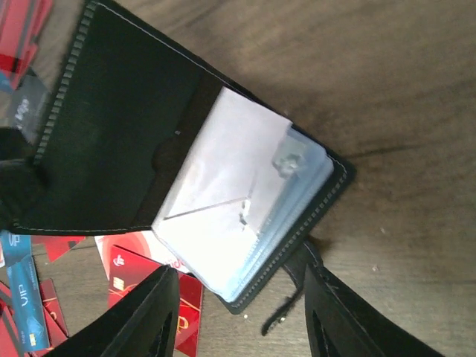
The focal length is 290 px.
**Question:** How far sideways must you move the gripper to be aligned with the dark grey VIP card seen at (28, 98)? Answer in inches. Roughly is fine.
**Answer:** I'd say 8 in left.

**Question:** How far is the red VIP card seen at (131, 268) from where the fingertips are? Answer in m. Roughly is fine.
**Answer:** I estimate 0.14 m.

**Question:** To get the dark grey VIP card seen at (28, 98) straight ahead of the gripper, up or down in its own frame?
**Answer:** Move up.

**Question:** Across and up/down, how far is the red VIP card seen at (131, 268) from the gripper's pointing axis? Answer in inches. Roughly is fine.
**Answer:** It's 3 in left and 3 in down.

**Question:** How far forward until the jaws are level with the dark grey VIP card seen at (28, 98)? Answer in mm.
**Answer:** About 204 mm, forward only.

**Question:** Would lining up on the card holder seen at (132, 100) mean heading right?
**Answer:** no

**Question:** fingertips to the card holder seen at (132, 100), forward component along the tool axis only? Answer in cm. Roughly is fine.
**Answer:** Roughly 6 cm.

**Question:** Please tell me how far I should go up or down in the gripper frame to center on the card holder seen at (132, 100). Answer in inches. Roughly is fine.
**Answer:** Shift 2 in up.

